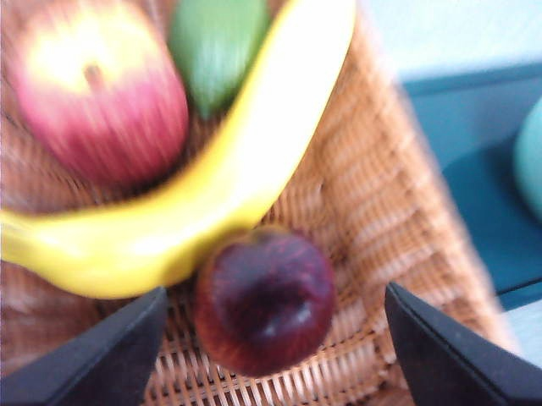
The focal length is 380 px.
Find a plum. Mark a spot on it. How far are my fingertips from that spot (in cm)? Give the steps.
Where the fingertips would meet: pixel (280, 295), depth ≈ 12.3 cm
Plum: pixel (263, 299), depth ≈ 14.1 cm
Ahead = object depth - fingertip depth = 14.1 - 12.3 = 1.8 cm
Right of the fingertips ≈ -0.6 cm
Down from the fingertips ≈ 0.6 cm
Straight-line distance = √(ahead² + right² + down²) = √(1.8² + (-0.6)² + 0.6²) = 2.0 cm
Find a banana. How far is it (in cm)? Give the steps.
Location: (229, 160)
Opposite edges: (44, 279), (343, 61)
Size in pixels = √((343 - 44)² + (279 - 61)²) = 370 px
Actual size ≈ 16.7 cm
Depth = focal length × actual size / size in pixels = 380 × 16.7 / 370 = 17.2 cm
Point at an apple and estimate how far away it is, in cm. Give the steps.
Location: (96, 93)
Opposite edges: (27, 122), (173, 63)
Size in pixels = √((173 - 27)² + (122 - 63)²) = 157 px
Actual size ≈ 6.6 cm
Depth = focal length × actual size / size in pixels = 380 × 6.6 / 157 = 16.0 cm
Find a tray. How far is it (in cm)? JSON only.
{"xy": [473, 169], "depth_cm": 26.3}
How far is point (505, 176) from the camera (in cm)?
26.4
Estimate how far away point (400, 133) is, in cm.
18.7
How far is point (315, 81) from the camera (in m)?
0.187
